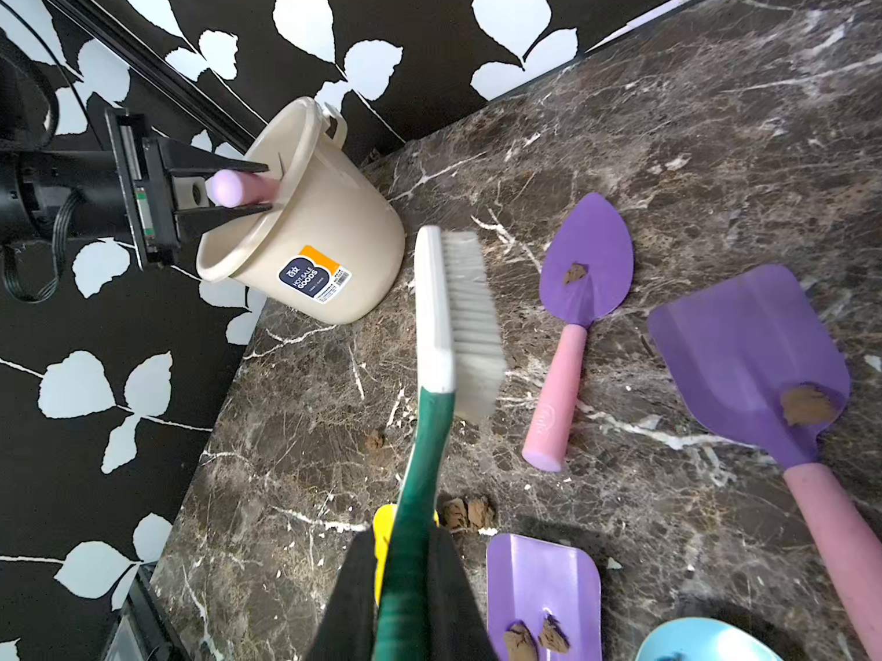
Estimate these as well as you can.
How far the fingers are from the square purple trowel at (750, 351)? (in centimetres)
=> It's 23.8 centimetres.
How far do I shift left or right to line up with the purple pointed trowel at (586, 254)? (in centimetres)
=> Maybe 15.0 centimetres right.
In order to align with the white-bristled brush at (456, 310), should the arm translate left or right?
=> That's right.
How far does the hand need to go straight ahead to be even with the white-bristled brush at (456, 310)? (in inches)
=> Looks like 2.5 inches.
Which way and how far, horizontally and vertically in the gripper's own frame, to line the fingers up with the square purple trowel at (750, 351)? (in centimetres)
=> To center the square purple trowel at (750, 351) on the tool axis, the gripper moves 19.8 centimetres right and 2.4 centimetres down.
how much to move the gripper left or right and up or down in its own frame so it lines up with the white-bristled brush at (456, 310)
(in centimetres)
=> The gripper should go 1.9 centimetres right and 3.0 centimetres up.
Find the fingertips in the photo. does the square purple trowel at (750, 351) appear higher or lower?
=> In the photo, the square purple trowel at (750, 351) appears higher than the fingertips.
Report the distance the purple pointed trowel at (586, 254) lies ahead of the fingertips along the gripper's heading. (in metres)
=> The purple pointed trowel at (586, 254): 0.243 metres.
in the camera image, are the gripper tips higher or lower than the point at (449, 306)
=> In the camera image, the gripper tips appear lower than the point at (449, 306).
